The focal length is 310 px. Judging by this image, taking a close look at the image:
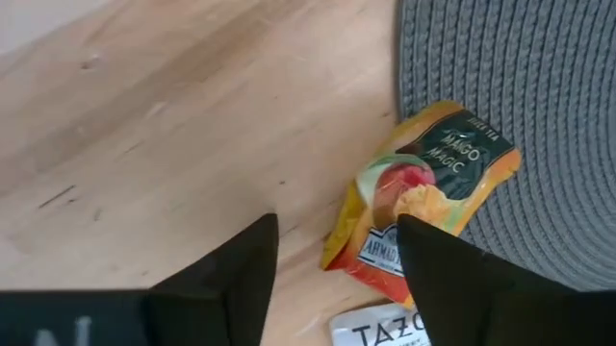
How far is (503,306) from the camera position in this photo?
0.055m

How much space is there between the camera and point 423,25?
94 mm

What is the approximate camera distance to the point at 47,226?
0.086 meters

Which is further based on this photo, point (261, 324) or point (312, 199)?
point (312, 199)

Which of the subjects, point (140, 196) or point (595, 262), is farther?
point (595, 262)

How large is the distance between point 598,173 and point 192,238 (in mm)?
173

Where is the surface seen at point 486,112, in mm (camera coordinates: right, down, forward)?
(63, -23, 111)

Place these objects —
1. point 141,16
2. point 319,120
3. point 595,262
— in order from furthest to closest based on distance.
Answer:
point 595,262 → point 319,120 → point 141,16

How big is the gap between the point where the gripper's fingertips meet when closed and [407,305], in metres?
0.040

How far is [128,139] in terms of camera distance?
0.084 m

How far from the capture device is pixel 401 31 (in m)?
0.092

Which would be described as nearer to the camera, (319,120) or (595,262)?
(319,120)

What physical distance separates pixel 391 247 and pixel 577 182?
0.099m

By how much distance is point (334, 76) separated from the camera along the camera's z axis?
0.094 m

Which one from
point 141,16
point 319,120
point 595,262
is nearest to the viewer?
point 141,16

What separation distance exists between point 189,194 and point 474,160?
0.299ft

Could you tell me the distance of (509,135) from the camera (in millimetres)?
117

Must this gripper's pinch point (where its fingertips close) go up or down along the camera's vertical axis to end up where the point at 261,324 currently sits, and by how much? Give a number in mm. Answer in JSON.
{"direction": "down", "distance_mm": 22}

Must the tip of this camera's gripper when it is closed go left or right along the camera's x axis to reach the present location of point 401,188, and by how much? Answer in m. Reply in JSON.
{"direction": "right", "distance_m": 0.019}

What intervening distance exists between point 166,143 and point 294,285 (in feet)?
0.219

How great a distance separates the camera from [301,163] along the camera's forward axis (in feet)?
0.329

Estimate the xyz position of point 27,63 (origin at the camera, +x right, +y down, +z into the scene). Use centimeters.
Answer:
(-6.7, -2.6, 7.3)

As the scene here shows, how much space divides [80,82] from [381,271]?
0.104m

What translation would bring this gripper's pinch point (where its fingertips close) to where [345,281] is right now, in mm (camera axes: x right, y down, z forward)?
(3, 22, 12)

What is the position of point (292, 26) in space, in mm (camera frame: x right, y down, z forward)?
(-5, -41, 86)

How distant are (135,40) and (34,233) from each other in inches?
2.37

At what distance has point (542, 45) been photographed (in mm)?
108
